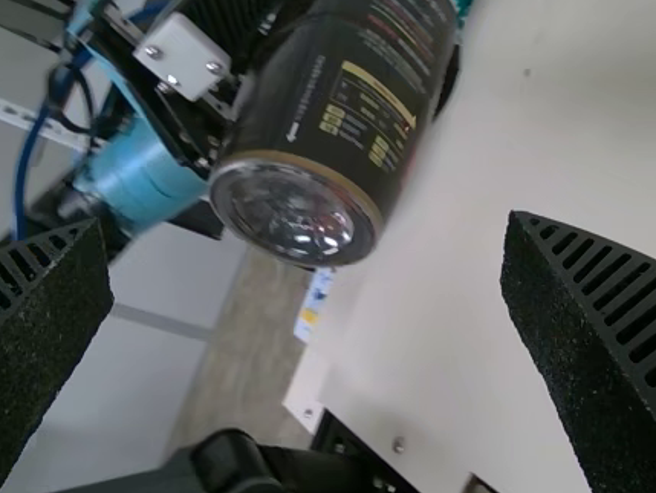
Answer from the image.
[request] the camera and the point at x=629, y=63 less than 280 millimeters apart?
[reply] No.
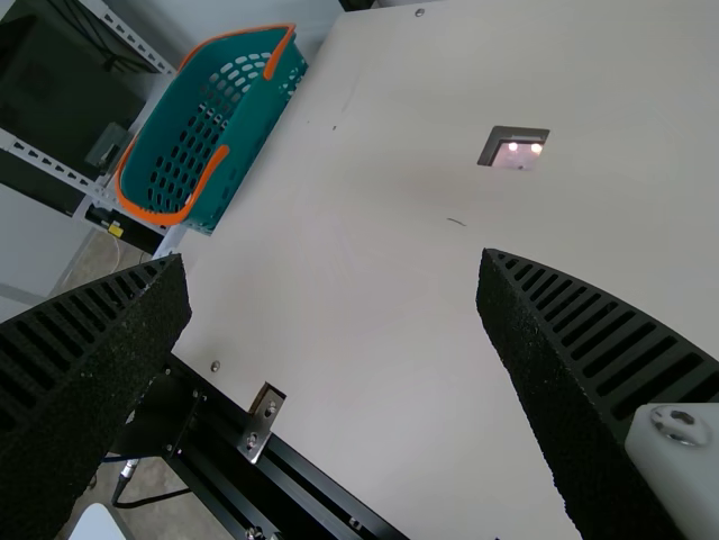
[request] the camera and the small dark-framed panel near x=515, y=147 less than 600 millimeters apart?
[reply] Yes.
